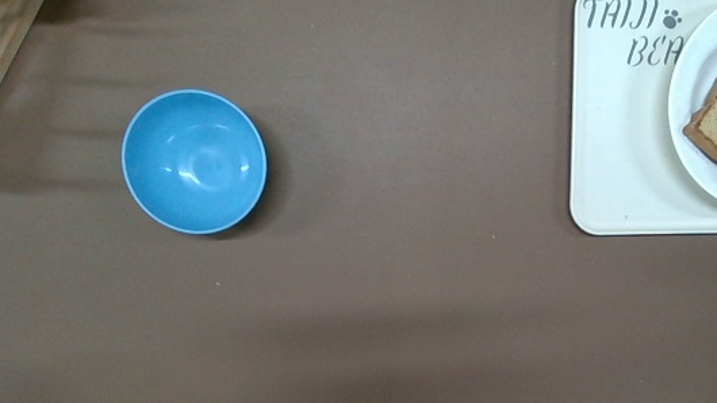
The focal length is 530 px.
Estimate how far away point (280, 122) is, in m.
0.54
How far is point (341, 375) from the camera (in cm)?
58.2
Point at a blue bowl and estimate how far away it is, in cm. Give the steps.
Pixel: (194, 150)
Opposite edges: (194, 89), (194, 233)
Size in the image = 233 − 89 = 144 px
Physical size ≈ 13.6 cm
Depth = focal length × physical size / size in the image = 530 × 13.6 / 144 = 50.1 cm
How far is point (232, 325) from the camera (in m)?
0.57
